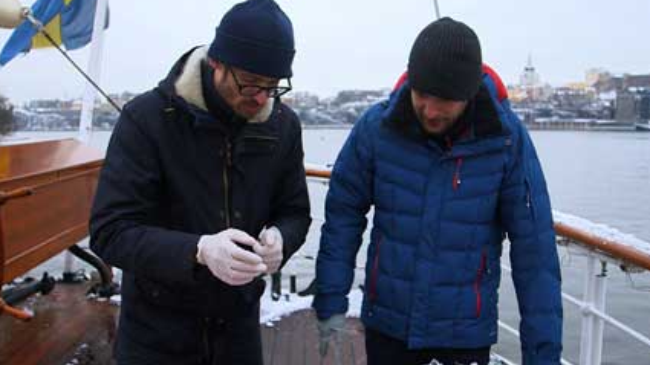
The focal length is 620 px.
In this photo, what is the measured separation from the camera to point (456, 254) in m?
1.56

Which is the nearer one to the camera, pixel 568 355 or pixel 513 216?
pixel 513 216

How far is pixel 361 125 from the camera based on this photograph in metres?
1.67

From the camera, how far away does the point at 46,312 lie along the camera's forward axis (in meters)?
3.65

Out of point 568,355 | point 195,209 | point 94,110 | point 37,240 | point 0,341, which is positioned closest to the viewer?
point 195,209

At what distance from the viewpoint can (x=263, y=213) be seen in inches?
60.2

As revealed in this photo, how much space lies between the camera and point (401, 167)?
159 cm

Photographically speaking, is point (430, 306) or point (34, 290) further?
point (34, 290)

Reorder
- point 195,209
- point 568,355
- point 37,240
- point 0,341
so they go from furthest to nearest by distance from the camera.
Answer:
point 568,355 → point 0,341 → point 37,240 → point 195,209

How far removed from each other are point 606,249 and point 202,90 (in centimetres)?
143

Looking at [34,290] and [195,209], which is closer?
[195,209]

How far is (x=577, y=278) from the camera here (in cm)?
1085

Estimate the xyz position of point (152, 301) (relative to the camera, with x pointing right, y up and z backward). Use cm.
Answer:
(-40, -28, -144)

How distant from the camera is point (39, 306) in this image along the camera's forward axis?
3758mm

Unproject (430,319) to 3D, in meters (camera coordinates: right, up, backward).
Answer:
(0.27, -0.35, -1.56)

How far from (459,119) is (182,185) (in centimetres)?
68

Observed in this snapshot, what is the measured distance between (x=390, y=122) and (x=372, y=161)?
112mm

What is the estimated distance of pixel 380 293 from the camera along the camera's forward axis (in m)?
1.64

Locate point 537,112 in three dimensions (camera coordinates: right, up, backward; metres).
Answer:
(3.15, 1.04, -9.30)

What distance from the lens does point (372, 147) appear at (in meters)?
1.63

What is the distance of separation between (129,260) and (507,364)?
287 cm

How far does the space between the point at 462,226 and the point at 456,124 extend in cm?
25

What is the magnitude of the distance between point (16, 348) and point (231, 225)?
2.24 metres
